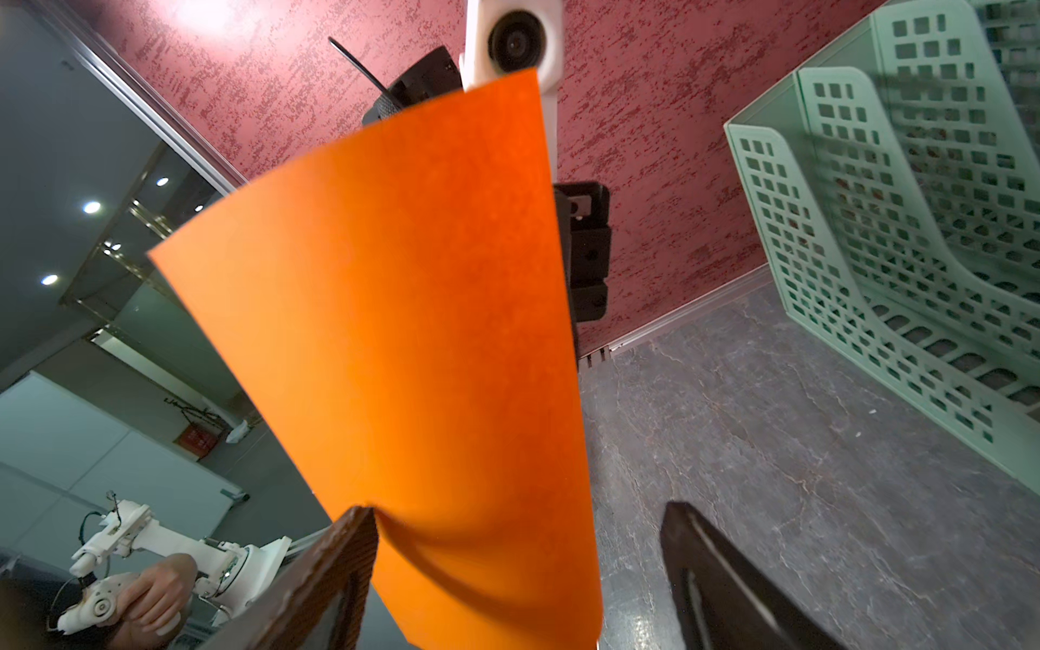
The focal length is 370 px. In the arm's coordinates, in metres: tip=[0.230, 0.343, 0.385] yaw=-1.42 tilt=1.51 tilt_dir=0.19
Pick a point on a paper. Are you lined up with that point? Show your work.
Paper: at (404, 315)
Where the gripper would land if it went straight down: (591, 597)
Offset right in the image: about 0.014 m, after correcting for the viewing angle (in raw pixels, the point is left of the landing spot)
Offset up in the image: about 0.005 m
Image right, in the arm's axes = (cos(yaw), sin(yaw)) = (cos(-1.42), sin(-1.42)) = (0.150, -0.989)
Image up, in the arm's axes = (-sin(yaw), cos(yaw)) = (0.989, 0.150)
Move = offset right * image right + offset up * image up = 0.014 * (0.150, -0.989) + 0.005 * (0.989, 0.150) = (0.007, -0.013) m
New position = tip + move = (0.230, 0.343) + (0.007, -0.013) = (0.237, 0.330) m
Distance to move = sqrt(0.007^2 + (-0.013)^2) = 0.015 m
Lined up (within 0.02 m)? 0.015 < 0.02, so yes
